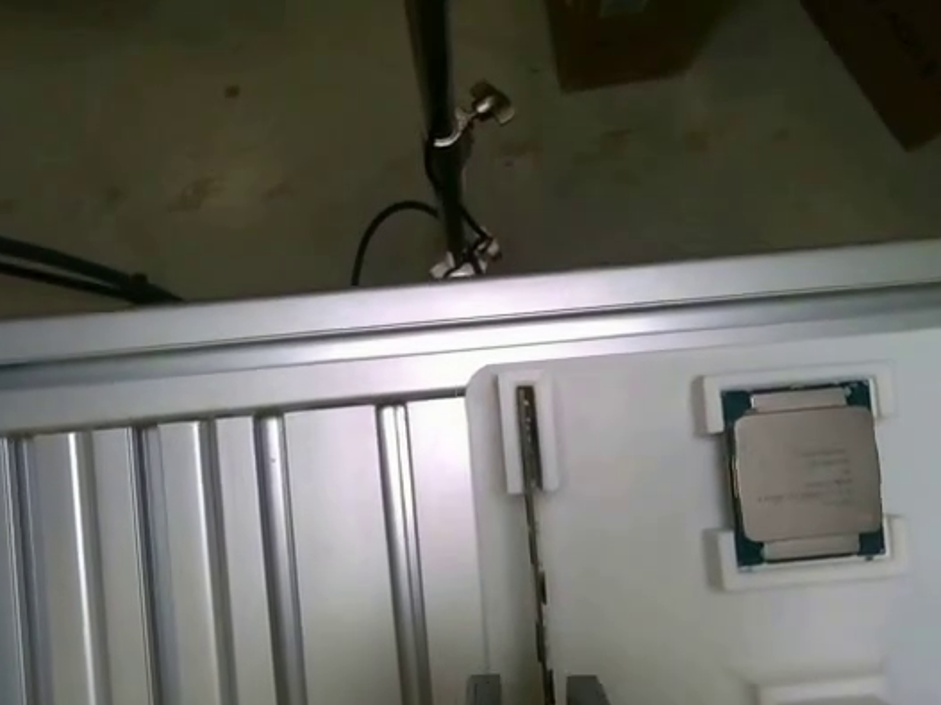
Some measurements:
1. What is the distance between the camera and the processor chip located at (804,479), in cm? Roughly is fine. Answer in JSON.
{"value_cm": 20}
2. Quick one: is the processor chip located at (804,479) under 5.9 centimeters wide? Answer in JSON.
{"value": true}
